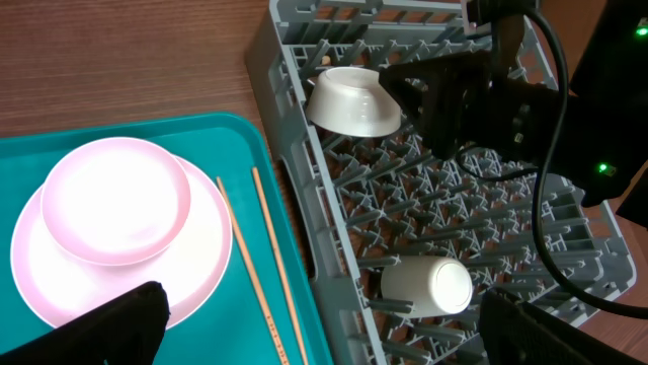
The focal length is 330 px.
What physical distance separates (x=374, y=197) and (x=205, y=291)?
242mm

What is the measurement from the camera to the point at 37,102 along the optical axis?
0.336m

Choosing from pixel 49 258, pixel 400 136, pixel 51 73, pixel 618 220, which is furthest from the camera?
pixel 618 220

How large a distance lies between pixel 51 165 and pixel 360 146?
35.5 centimetres

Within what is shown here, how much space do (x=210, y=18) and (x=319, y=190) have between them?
11.23 inches

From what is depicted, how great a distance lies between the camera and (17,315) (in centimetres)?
28.9

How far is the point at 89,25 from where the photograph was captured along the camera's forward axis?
1.233 ft

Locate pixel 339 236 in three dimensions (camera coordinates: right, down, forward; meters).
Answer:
(0.014, 0.052, 0.323)

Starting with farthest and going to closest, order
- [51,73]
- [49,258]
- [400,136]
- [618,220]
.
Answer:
[618,220]
[400,136]
[51,73]
[49,258]

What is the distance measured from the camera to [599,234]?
569 mm

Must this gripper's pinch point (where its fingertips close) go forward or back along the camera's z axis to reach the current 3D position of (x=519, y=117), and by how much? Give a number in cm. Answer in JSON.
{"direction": "forward", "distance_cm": 14.5}

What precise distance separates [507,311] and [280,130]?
1.113 ft

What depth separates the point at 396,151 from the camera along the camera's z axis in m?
0.494

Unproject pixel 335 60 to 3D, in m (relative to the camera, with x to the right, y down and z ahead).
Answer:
(0.016, -0.182, 0.485)

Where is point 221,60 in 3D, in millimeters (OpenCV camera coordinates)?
(-136, -162, 431)

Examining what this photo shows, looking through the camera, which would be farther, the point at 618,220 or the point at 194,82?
the point at 618,220

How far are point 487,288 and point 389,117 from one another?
0.317 metres

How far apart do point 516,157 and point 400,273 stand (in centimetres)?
18.5

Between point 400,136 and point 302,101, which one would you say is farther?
point 400,136

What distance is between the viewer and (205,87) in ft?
1.353

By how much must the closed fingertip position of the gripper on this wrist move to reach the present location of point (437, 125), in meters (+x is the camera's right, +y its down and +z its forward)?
(0.093, -0.081, 0.174)

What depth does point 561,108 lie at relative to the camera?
22.2cm

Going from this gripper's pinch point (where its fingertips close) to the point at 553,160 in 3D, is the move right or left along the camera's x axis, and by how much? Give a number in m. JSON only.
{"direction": "right", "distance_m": 0.166}

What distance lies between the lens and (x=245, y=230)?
0.385 metres

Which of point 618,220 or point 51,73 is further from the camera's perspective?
point 618,220

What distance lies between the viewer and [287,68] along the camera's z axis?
0.350 metres

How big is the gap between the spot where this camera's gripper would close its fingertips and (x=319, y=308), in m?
0.312
